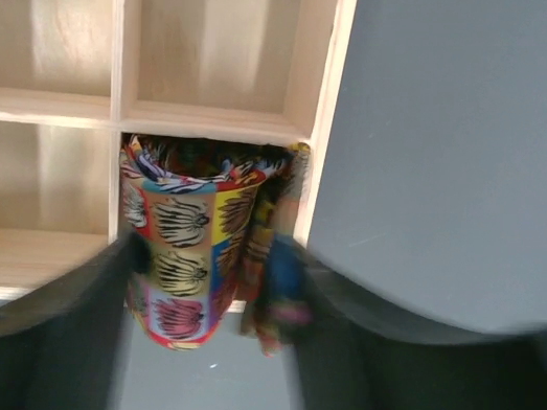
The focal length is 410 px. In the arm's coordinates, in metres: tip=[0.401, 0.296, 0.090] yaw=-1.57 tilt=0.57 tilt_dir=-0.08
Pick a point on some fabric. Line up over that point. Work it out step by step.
Fabric: at (209, 203)
Spot straight below the gripper: (205, 239)
Error right in the picture ≈ 0.001 m
Error up in the picture ≈ 0.021 m
Picture right, in the arm's axes = (cos(yaw), sin(yaw)) = (cos(-1.57), sin(-1.57)) = (0.001, -1.000)
Picture up, in the arm's axes = (-sin(yaw), cos(yaw)) = (1.000, 0.001)
Move = error right × picture right + error up × picture up = 0.001 × (0.001, -1.000) + 0.021 × (1.000, 0.001) = (0.021, -0.001) m
Goal = tip + move = (0.401, 0.296) + (0.021, -0.001) = (0.422, 0.295) m
Distance to move = √(0.021² + (-0.001)²) = 0.021 m
Already lined up (within 0.02 m)? 0.021 ≥ 0.02, so no
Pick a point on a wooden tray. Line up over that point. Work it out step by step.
Wooden tray: at (38, 44)
Spot straight below the gripper: (205, 239)
Error right in the picture ≈ -0.073 m
Error up in the picture ≈ 0.068 m
Picture right, in the arm's axes = (cos(yaw), sin(yaw)) = (cos(-1.57), sin(-1.57)) = (0.001, -1.000)
Picture up, in the arm's axes = (-sin(yaw), cos(yaw)) = (1.000, 0.001)
Move = error right × picture right + error up × picture up = -0.073 × (0.001, -1.000) + 0.068 × (1.000, 0.001) = (0.068, 0.073) m
Goal = tip + move = (0.401, 0.296) + (0.068, 0.073) = (0.469, 0.369) m
Distance to move = √(0.068² + 0.073²) = 0.100 m
Already lined up (within 0.02 m)? 0.100 ≥ 0.02, so no
